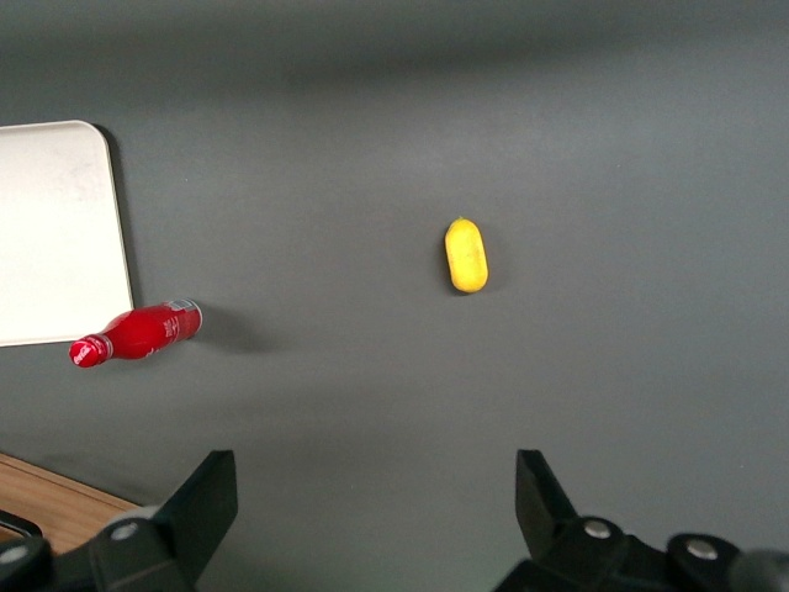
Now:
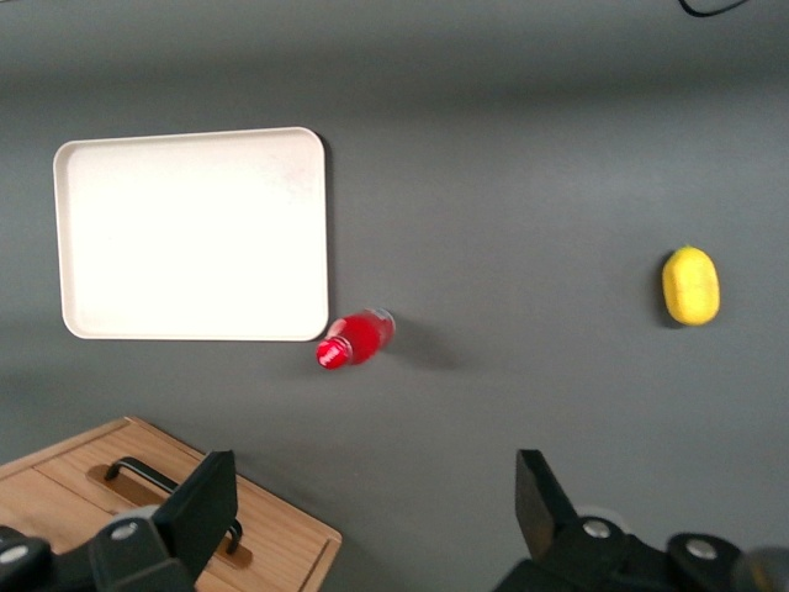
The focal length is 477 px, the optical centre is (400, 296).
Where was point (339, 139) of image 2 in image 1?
[125, 131]
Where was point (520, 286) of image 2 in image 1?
[317, 267]
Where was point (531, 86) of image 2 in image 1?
[309, 70]
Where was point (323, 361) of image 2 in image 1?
[77, 361]
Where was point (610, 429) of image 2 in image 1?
[413, 393]
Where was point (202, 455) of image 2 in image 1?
[20, 461]
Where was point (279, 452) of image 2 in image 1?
[101, 448]
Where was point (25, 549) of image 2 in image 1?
on the gripper
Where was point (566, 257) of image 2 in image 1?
[357, 235]
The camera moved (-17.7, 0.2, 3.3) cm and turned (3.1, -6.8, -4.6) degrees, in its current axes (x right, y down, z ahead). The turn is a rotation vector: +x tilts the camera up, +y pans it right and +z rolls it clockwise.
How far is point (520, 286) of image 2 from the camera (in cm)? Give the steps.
In image 1: (317, 267)
Lens distortion: small
With the camera's turn undone = (317, 267) rotated by (-3.1, 6.8, 4.6) degrees = (376, 289)
Shift in x = 376 − 520 = -144 px
Pixels from centre = 376 − 400 = -24 px
Depth = (focal length × move right − pixels from centre × move ahead) / shift = (477 × (-17.7) − (-24) × 3.3) / (-144) = (-8442.9 − (-79.2)) / (-144) = -8363.7 / (-144) = 58.1 cm
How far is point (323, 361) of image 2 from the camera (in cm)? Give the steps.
In image 1: (77, 361)
Lens distortion: small
With the camera's turn undone = (77, 361) rotated by (-3.1, 6.8, 4.6) degrees = (147, 360)
Shift in x = 147 − 323 = -176 px
Pixels from centre = 147 − 400 = -253 px
Depth = (focal length × move right − pixels from centre × move ahead) / shift = (477 × (-17.7) − (-253) × 3.3) / (-176) = (-8442.9 − (-834.9)) / (-176) = -7608 / (-176) = 43.2 cm
